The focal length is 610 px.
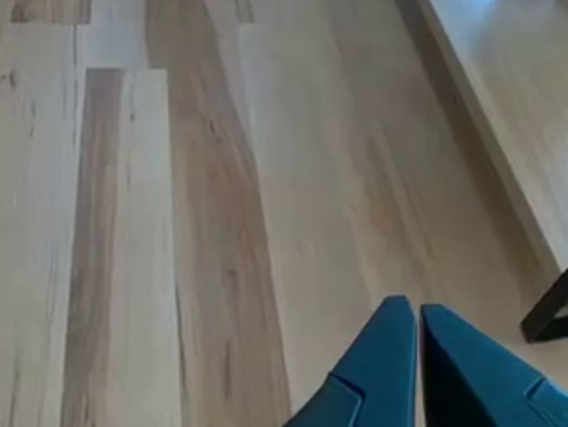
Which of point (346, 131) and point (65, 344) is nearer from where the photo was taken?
point (65, 344)

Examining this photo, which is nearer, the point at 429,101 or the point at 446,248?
the point at 446,248

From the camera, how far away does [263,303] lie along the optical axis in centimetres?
28.3

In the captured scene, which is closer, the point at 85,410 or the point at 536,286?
the point at 85,410

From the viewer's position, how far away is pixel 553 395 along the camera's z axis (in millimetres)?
65

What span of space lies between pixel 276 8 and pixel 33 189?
20.6 cm

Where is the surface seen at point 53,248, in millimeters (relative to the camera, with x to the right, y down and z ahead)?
(-102, 16, 292)

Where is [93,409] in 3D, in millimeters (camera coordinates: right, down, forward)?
(-73, 76, 248)

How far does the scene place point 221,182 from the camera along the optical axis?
32.5cm

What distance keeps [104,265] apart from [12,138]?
3.64 inches

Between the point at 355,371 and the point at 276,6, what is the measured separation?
0.39 m

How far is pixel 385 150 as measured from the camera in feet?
1.15

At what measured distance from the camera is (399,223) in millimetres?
319

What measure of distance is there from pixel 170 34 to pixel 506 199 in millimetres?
229

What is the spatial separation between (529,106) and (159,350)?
0.23 meters

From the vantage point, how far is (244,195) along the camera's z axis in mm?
321

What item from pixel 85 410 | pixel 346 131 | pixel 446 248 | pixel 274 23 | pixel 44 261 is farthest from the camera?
pixel 274 23

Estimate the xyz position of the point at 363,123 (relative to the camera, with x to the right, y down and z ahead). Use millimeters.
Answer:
(48, -53, 363)

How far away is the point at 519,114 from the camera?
314 mm

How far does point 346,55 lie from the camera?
1.316 ft

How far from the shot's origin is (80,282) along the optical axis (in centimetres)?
28.3

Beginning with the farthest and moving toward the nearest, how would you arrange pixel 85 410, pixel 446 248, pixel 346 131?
pixel 346 131, pixel 446 248, pixel 85 410

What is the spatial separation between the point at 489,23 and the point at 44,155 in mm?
263
